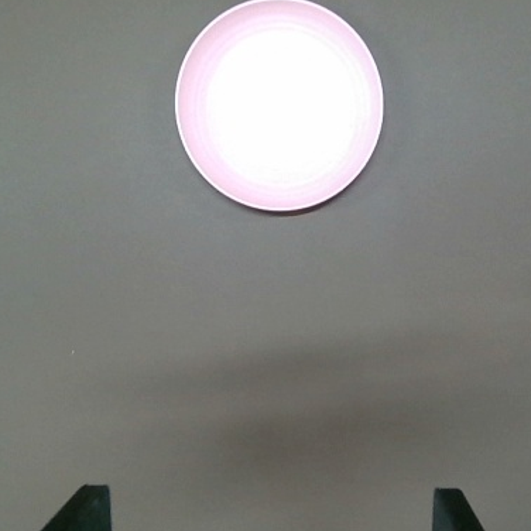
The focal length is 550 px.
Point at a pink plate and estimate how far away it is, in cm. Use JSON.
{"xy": [280, 85], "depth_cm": 52.9}
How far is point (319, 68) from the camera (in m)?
0.53
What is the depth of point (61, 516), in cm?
13.0
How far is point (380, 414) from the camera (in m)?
0.58
